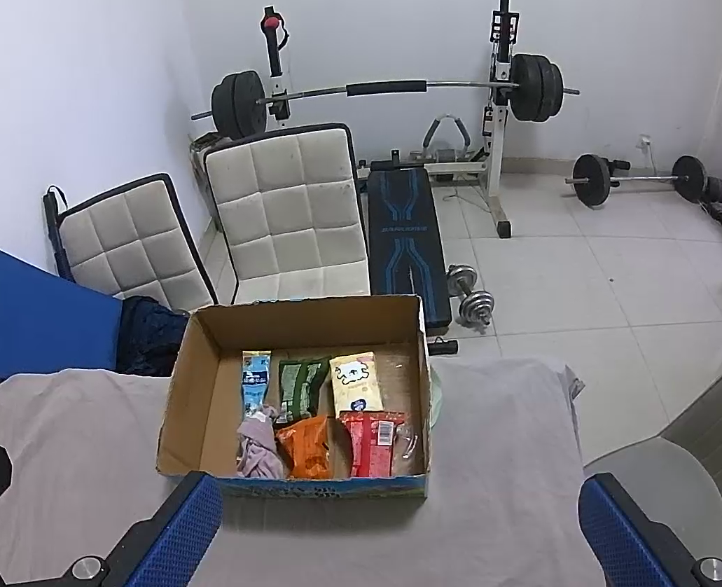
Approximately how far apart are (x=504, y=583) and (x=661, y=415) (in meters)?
1.21

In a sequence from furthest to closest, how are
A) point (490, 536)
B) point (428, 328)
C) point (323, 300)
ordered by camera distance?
point (428, 328) → point (323, 300) → point (490, 536)

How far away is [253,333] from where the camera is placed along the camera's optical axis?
639mm

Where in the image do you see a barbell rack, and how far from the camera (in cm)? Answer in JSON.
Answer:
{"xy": [389, 85], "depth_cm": 166.4}

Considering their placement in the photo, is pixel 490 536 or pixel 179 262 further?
pixel 179 262

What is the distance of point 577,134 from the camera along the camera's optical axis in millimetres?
2102

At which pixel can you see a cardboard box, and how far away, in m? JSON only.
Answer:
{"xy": [185, 395], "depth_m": 0.551}

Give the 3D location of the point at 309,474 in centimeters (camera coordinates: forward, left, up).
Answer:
(49.2, 6.6, -21.8)

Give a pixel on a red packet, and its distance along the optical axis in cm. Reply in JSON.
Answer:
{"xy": [377, 440], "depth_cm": 50.7}

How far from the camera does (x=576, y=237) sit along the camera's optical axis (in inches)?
74.78

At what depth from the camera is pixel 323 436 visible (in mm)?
517

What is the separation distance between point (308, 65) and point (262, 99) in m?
0.35

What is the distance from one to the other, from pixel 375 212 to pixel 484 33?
1045 mm

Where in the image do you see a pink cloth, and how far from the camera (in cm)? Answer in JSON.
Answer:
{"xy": [258, 450], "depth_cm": 50.9}

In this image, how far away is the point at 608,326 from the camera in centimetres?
150.8

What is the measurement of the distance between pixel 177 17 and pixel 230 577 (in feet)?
7.10

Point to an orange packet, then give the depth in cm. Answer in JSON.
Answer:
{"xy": [308, 447], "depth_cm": 50.4}

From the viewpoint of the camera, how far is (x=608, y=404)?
1274 millimetres

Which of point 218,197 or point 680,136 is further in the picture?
point 680,136

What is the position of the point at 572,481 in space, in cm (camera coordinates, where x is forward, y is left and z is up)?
(47.7, -27.6, -24.1)

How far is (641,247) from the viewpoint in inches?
71.86

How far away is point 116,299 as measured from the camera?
107.0 centimetres
